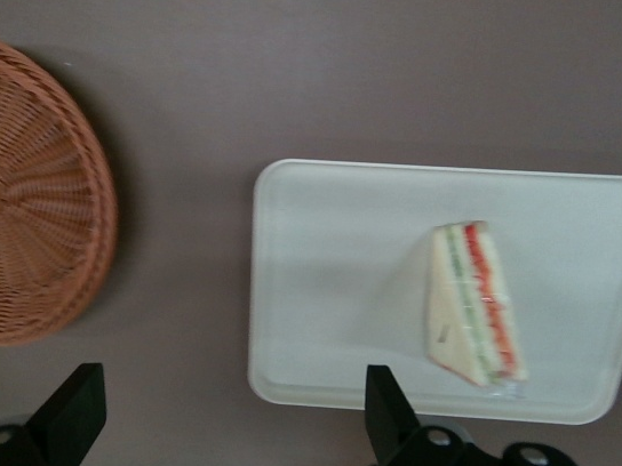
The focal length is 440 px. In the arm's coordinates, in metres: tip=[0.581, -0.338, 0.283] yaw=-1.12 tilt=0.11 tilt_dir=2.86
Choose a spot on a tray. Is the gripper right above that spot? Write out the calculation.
Tray: at (343, 227)
Where the gripper would land: (278, 211)
Gap right in the image ≈ 0.064 m
Gap up in the image ≈ -0.017 m
Image right, in the arm's axes = (cos(yaw), sin(yaw)) = (cos(-1.12), sin(-1.12)) = (0.436, -0.900)
Image up, in the arm's axes = (-sin(yaw), cos(yaw)) = (0.900, 0.436)
Move = gap right × image right + gap up × image up = 0.064 × (0.436, -0.900) + (-0.017) × (0.900, 0.436) = (0.013, -0.065) m
New position = tip + move = (0.581, -0.338) + (0.013, -0.065) = (0.594, -0.403) m
Length of the move = √(0.013² + (-0.065)²) = 0.066 m
Lined up (within 0.02 m)? 0.066 ≥ 0.02, so no
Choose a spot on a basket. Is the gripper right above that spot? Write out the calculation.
Basket: at (10, 199)
Where the gripper would land: (278, 211)
Gap right in the image ≈ -0.261 m
Gap up in the image ≈ 0.015 m
Image right, in the arm's axes = (cos(yaw), sin(yaw)) = (cos(-1.12), sin(-1.12)) = (0.436, -0.900)
Image up, in the arm's axes = (-sin(yaw), cos(yaw)) = (0.900, 0.436)
Move = gap right × image right + gap up × image up = -0.261 × (0.436, -0.900) + 0.015 × (0.900, 0.436) = (-0.100, 0.241) m
New position = tip + move = (0.581, -0.338) + (-0.100, 0.241) = (0.481, -0.097) m
Length of the move = √((-0.100)² + 0.241²) = 0.261 m
Lined up (within 0.02 m)? 0.261 ≥ 0.02, so no
